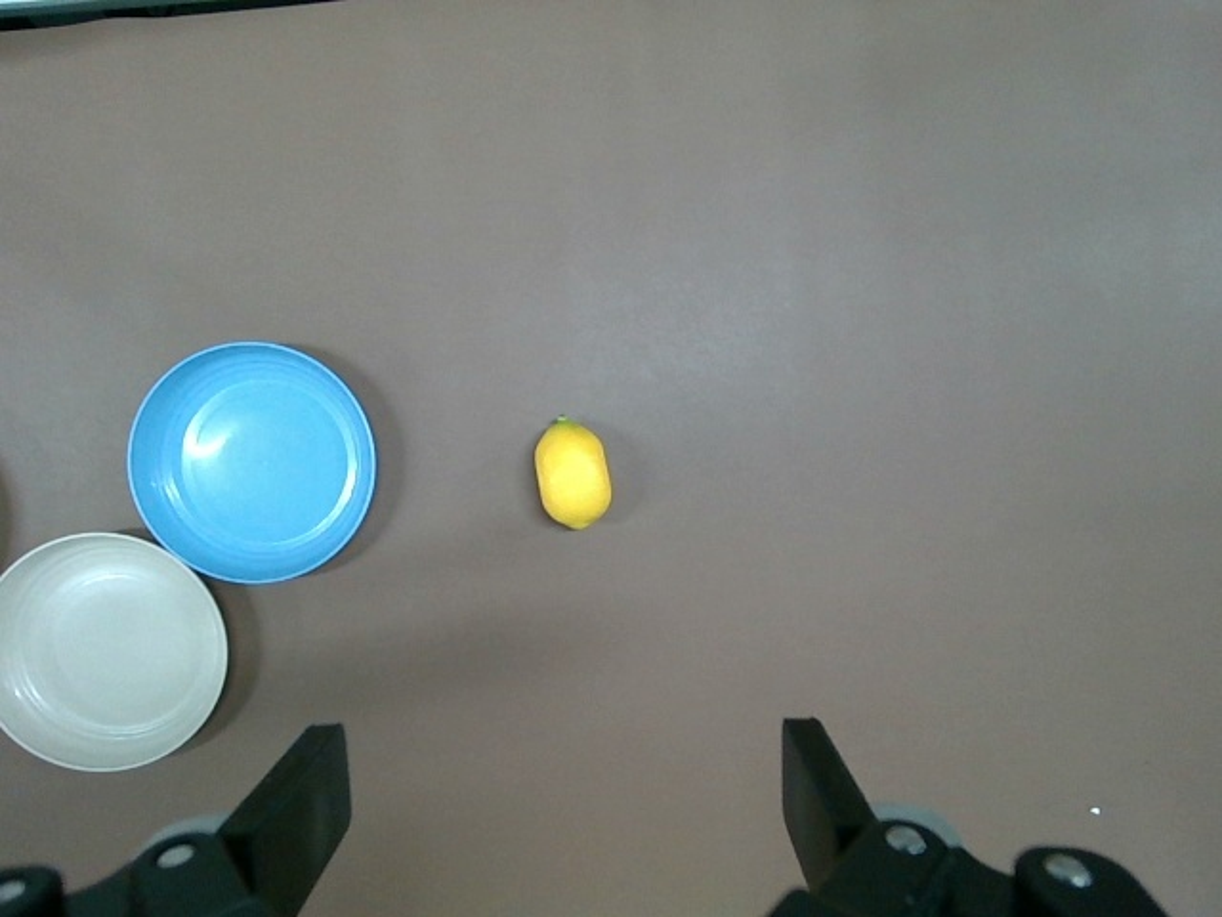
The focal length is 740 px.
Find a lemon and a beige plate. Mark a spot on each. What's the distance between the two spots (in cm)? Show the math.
Lemon: at (571, 476), depth ≈ 58.5 cm
Beige plate: at (105, 650), depth ≈ 61.1 cm
Difference in the image plane ≈ 41.7 cm
Depth difference = 61.1 - 58.5 = 2.6 cm
Distance = √(difference in the image plane² + depth difference²) = √(41.7² + 2.6²) = 41.8 cm
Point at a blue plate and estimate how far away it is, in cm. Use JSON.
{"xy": [254, 461], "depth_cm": 61.5}
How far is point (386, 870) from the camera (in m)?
0.648
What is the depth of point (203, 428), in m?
0.610
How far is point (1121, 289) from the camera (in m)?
0.661
